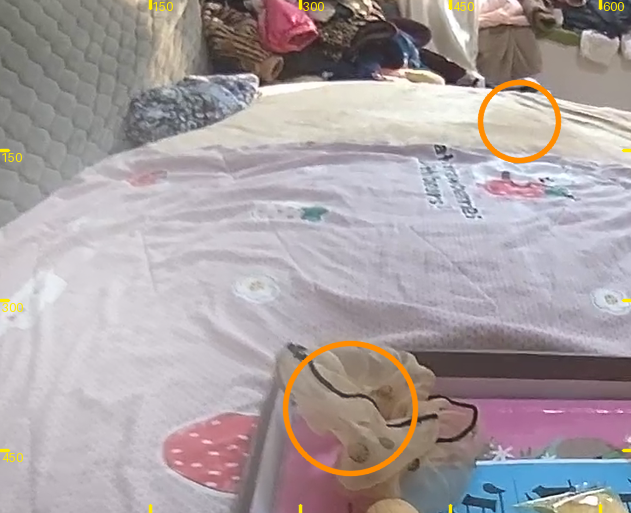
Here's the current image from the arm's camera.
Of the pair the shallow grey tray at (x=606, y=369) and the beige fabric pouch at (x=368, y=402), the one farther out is the shallow grey tray.
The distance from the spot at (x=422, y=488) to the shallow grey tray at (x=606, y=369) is 0.140 meters.
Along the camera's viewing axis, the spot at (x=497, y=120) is 1.020 meters out.
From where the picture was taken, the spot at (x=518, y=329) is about 0.319 meters away.
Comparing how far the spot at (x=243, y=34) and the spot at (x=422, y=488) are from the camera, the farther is the spot at (x=243, y=34).
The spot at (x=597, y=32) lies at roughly 2.228 meters from the camera.
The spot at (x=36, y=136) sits 0.770 meters from the camera.
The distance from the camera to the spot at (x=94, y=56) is 0.929 meters.
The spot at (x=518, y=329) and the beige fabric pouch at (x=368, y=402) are 0.158 meters apart.
